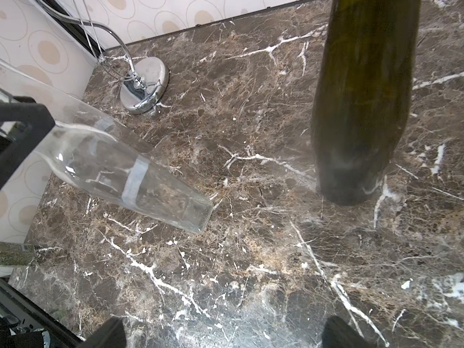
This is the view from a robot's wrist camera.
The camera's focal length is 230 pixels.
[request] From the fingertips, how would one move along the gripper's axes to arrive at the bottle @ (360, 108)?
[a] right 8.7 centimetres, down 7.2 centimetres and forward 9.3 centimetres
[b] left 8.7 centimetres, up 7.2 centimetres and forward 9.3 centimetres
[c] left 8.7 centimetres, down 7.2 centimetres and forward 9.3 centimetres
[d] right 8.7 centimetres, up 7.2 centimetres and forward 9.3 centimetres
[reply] d
